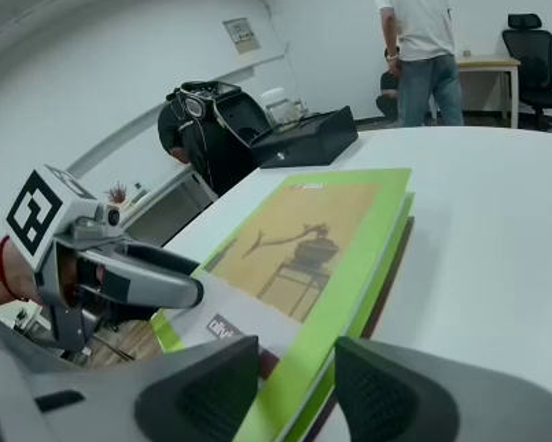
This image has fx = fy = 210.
Operator: What depth does the camera see the green book at pixel (312, 229) at? (Unit: m)
Robot: 0.170
Operator: Range to pixel (214, 286)? (Unit: m)
Robot: 0.170
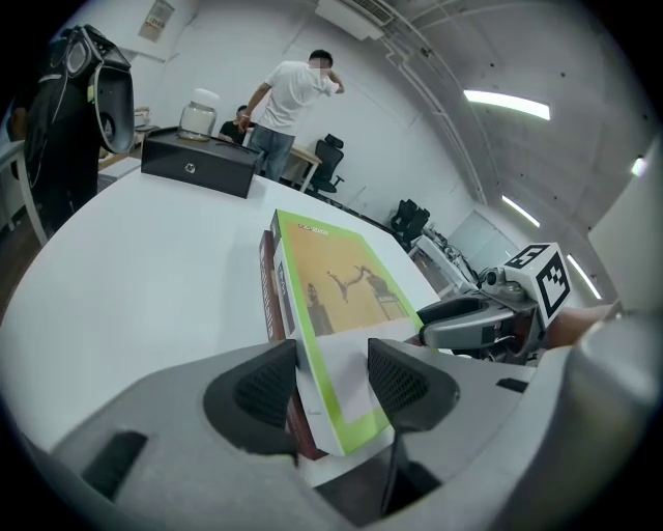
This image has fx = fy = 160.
Operator: What depth does the camera see the dark red book at pixel (272, 301) at? (Unit: m)
Robot: 0.140
Operator: Range to pixel (420, 202)? (Unit: m)
Robot: 3.755
